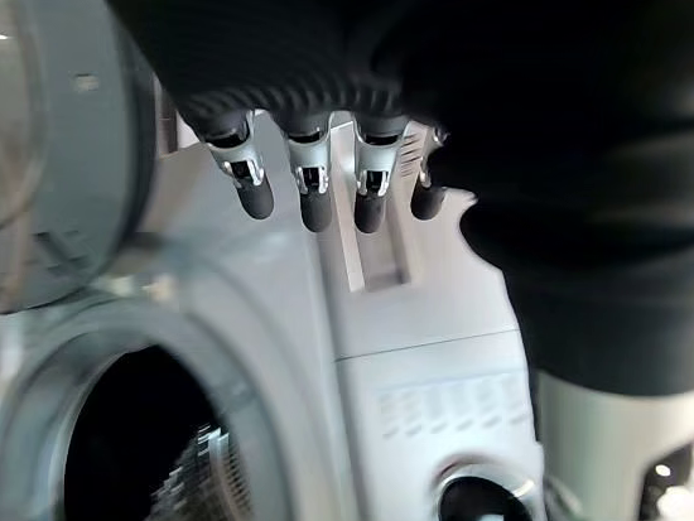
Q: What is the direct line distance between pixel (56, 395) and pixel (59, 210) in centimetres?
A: 21.4 centimetres
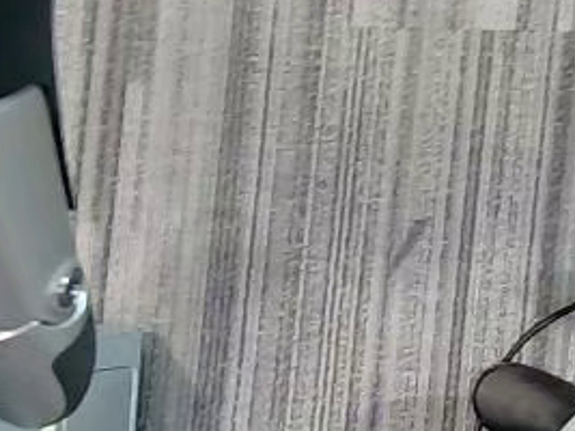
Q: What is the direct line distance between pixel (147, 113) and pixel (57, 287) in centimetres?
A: 61.4 centimetres
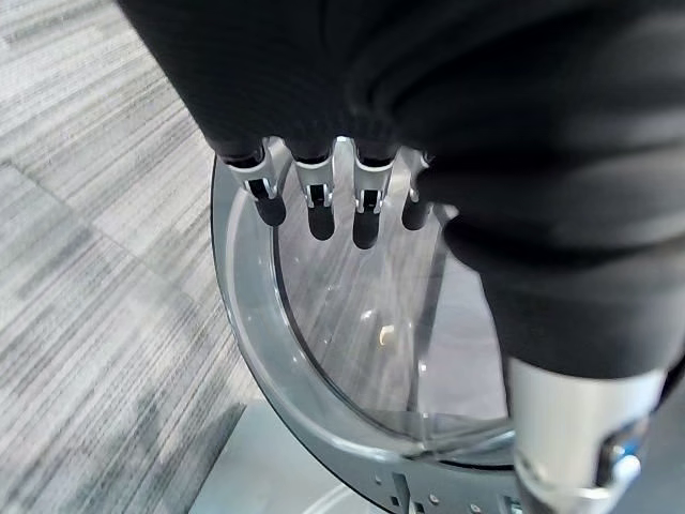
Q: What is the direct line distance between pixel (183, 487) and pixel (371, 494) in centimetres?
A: 30.4 centimetres
